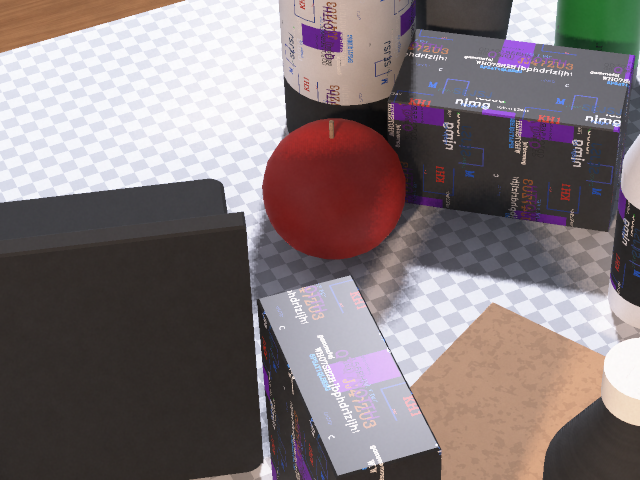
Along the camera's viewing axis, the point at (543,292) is 841 millimeters out.
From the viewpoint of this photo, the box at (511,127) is 843 millimeters away.
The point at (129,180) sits 922 millimeters from the camera.
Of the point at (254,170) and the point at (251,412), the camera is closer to the point at (251,412).
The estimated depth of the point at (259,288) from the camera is 851 millimeters.
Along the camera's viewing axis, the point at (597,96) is 849 millimeters out.
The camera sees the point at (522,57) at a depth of 877 millimeters.
